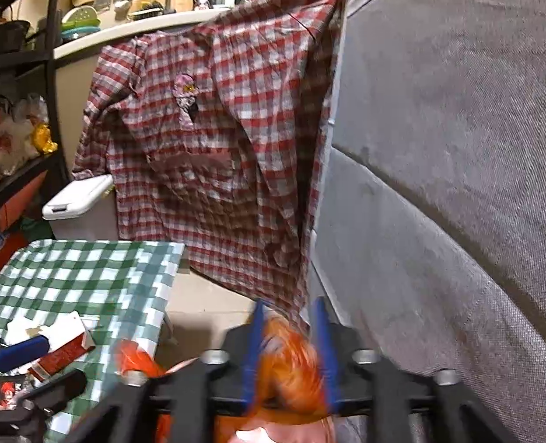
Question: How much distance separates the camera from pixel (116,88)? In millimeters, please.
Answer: 616 mm

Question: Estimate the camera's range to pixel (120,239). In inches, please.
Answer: 32.7 in

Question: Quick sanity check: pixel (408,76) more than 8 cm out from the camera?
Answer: Yes

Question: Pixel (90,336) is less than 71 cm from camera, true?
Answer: Yes

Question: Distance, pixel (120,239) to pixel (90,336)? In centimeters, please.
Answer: 61.4 cm

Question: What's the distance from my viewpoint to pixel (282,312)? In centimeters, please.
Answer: 73.8 cm

